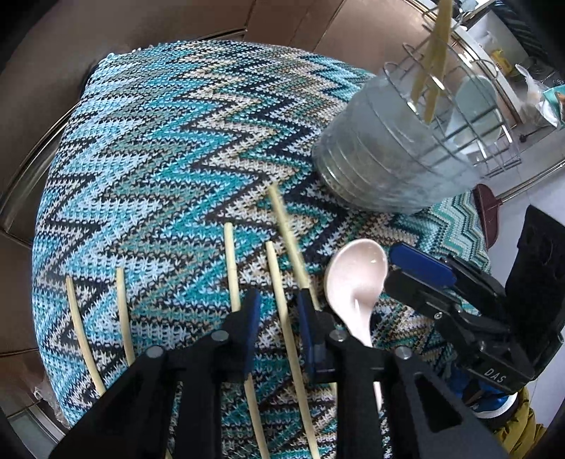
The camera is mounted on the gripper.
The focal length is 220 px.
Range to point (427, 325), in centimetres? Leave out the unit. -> 15.9
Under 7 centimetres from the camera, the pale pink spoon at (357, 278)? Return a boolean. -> False
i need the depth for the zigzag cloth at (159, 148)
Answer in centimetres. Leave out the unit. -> 12.7
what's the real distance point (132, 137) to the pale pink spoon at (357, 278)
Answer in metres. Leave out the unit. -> 0.190
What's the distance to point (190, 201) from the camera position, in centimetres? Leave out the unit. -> 12.5
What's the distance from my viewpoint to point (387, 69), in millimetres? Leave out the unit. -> 79
